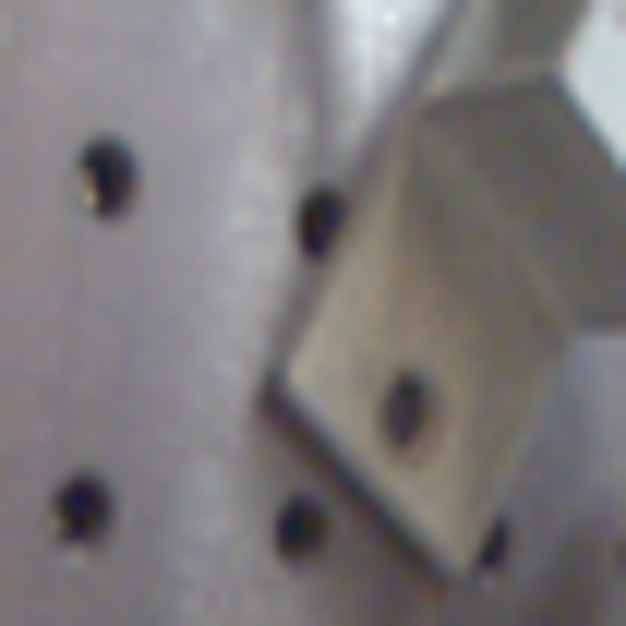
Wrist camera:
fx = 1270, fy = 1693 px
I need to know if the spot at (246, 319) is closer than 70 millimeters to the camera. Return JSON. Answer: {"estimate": false}
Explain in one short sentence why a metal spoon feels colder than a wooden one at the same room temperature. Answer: Metal conducts heat away from your hand faster than wood does.
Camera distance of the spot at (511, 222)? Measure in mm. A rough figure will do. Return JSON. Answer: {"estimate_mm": 139}
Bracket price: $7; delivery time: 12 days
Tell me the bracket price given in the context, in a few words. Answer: The price is $7.
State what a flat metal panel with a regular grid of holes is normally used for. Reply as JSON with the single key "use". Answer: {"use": "mounting or fastening parts"}
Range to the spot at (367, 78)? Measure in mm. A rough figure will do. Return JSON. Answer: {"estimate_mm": 139}
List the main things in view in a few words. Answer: Perforated grey panel, angled metal piece
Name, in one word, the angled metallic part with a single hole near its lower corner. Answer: Bracket
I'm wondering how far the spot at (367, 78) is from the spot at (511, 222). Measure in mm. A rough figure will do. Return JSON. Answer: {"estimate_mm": 20}
